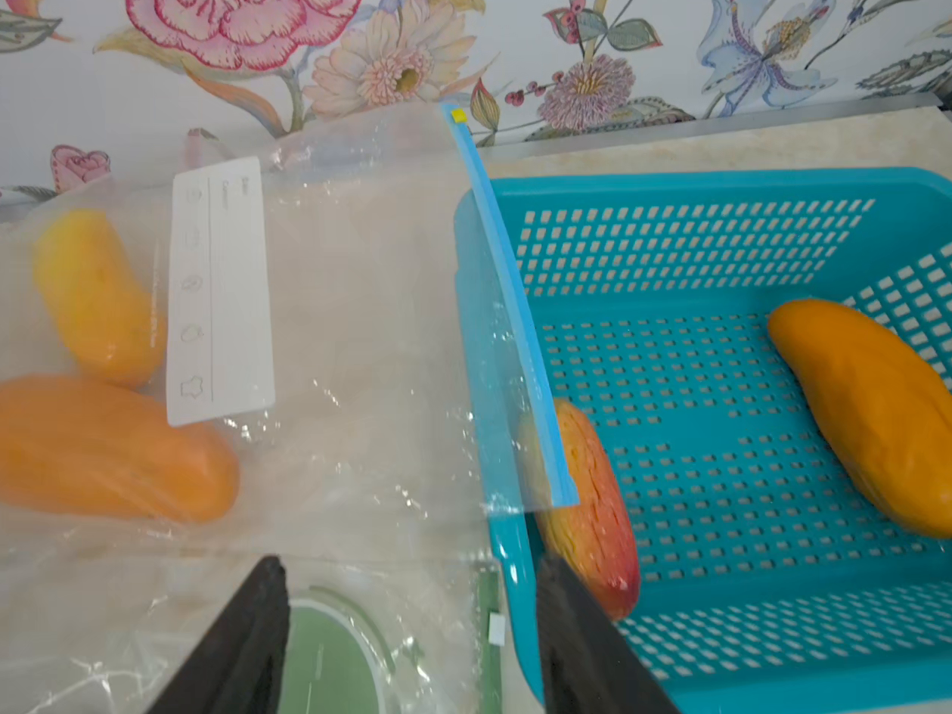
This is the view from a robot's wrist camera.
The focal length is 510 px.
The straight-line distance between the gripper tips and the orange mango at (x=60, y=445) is 9.5 inches.
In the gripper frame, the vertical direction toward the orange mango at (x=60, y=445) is down.
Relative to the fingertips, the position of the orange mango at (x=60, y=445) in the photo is higher.
